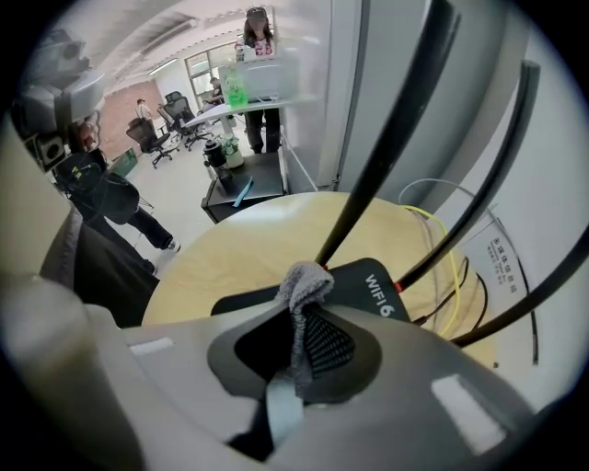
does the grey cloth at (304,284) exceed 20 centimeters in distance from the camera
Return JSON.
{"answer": false}
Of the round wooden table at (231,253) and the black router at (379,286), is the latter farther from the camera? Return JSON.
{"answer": false}
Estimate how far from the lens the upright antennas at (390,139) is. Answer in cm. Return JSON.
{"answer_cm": 4.2}
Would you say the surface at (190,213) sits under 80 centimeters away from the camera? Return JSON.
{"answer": false}
